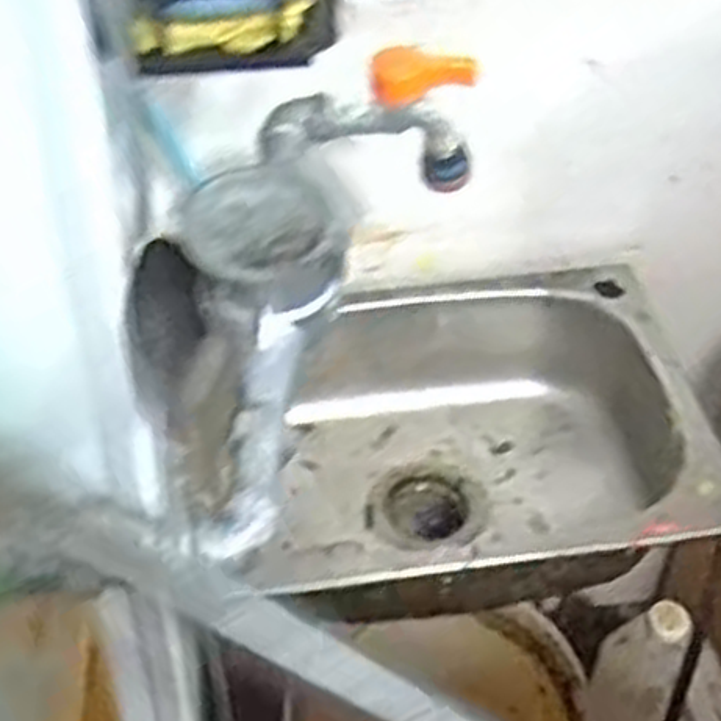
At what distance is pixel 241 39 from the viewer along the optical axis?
58.2 centimetres

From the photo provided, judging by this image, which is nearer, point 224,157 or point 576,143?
point 224,157

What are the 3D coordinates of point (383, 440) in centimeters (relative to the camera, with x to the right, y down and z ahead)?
(2.4, 8.1, 120.4)

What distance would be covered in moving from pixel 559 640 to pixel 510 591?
0.285 metres

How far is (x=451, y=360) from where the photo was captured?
3.868ft

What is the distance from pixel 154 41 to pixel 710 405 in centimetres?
87.1

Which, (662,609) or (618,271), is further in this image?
(662,609)

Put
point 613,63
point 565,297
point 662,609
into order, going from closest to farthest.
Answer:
1. point 613,63
2. point 565,297
3. point 662,609

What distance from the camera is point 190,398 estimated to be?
2.224 ft

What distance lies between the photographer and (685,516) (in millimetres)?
976

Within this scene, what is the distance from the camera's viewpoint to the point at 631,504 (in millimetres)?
1161

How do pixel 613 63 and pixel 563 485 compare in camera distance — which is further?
pixel 563 485

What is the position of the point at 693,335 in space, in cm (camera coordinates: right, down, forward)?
(34.0, -2.6, 121.1)

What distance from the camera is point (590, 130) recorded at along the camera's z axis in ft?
3.567

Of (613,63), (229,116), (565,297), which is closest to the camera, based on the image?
(229,116)

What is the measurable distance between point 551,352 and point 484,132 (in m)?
0.235

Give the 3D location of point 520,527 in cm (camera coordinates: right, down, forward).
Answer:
(14.8, 15.5, 110.6)

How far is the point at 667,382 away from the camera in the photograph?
41.86 inches

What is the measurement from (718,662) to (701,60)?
2.200 feet

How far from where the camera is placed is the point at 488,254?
1.160 metres

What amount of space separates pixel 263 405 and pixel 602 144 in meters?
0.597

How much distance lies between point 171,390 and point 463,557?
329 millimetres

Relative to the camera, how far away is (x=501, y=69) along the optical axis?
3.407 ft
